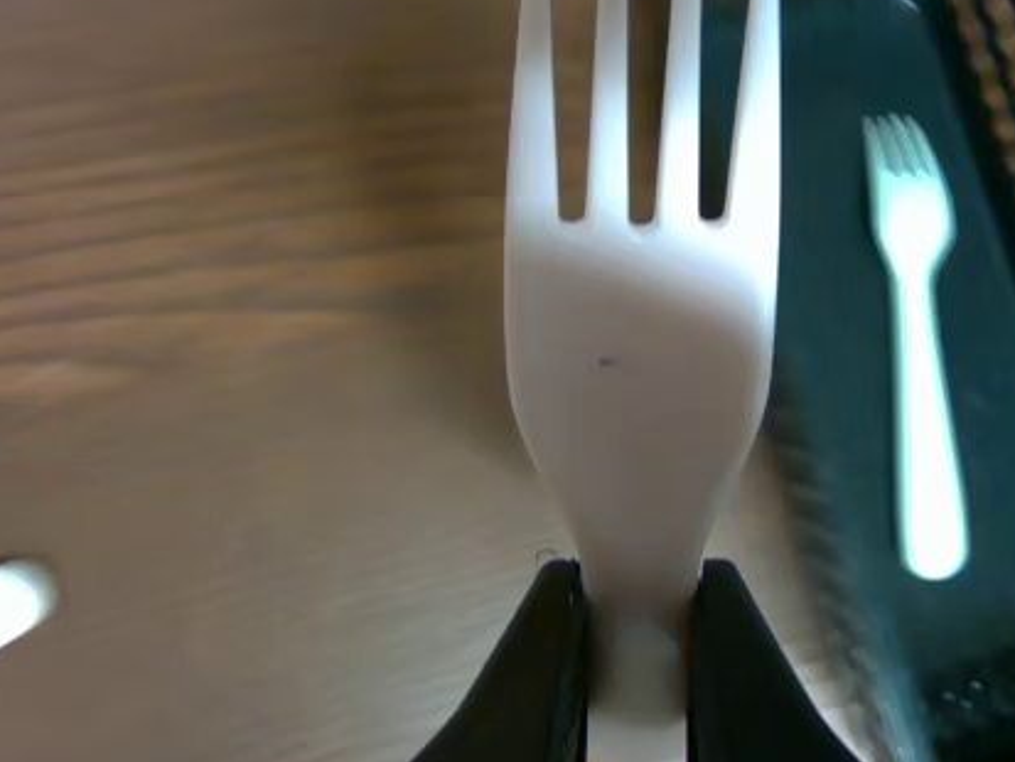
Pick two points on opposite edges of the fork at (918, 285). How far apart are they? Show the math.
True size ≈ 16.1 cm
Opposite edges: (903, 118), (946, 578)
Size in pixels = sqrt((946 - 903)^2 + (578 - 118)^2) = 462 px
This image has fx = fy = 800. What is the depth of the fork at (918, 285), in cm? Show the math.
Depth = focal length * true size / size in pixels = 800 * 16.1 / 462 = 27.9 cm
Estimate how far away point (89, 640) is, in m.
0.245
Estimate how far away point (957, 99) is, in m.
0.288
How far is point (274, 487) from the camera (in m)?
0.256
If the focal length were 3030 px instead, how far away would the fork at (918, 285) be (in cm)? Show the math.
Depth = focal length * true size / size in pixels = 3030 * 16.1 / 462 = 105.6 cm
